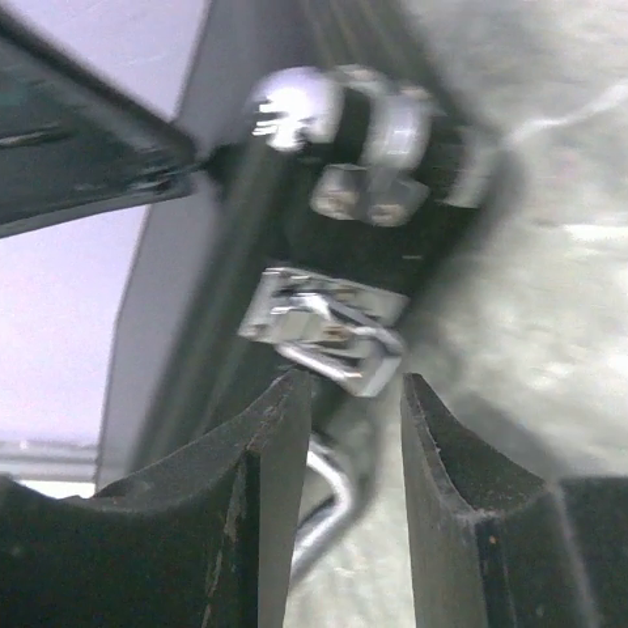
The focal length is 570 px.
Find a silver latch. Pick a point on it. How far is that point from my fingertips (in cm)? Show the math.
Where the fingertips would meet: at (353, 382), depth ≈ 14.9 cm
Silver latch: at (325, 317), depth ≈ 15.5 cm
Ahead = object depth − fingertip depth = 15.5 − 14.9 = 0.6 cm
Right of the fingertips ≈ -0.8 cm
Down from the fingertips ≈ -1.7 cm
Total distance = √(ahead² + right² + down²) = √(0.6² + (-0.8)² + (-1.7)²) = 2.0 cm
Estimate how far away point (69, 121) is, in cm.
15.7
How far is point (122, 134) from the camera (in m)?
0.163
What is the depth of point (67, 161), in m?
0.161
